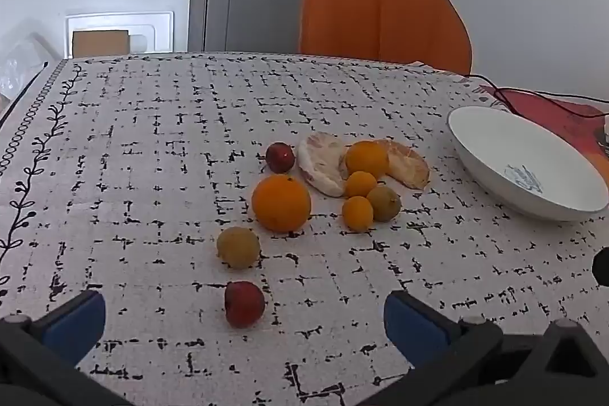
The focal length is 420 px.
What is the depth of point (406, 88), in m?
0.56
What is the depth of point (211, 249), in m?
0.28
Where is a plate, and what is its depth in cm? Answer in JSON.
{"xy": [517, 159], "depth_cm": 42.6}
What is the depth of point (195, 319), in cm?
23.1
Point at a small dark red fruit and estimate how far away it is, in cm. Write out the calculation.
Position in the image: (243, 295)
Opposite edges: (244, 281), (244, 328)
Size in pixels = 328 - 281 = 47 px
Real size ≈ 2.6 cm
Distance from the camera = focal length · real size / size in pixels = 420 · 2.6 / 47 = 23.2 cm
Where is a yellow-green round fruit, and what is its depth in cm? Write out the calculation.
Position in the image: (237, 244)
Opposite edges: (217, 248), (259, 248)
Size in pixels = 259 - 217 = 42 px
Real size ≈ 2.6 cm
Distance from the camera = focal length · real size / size in pixels = 420 · 2.6 / 42 = 26.0 cm
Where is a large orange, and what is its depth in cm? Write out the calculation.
Position in the image: (280, 200)
Opposite edges: (251, 203), (311, 203)
Size in pixels = 311 - 251 = 60 px
Real size ≈ 4.1 cm
Distance from the camera = focal length · real size / size in pixels = 420 · 4.1 / 60 = 28.7 cm
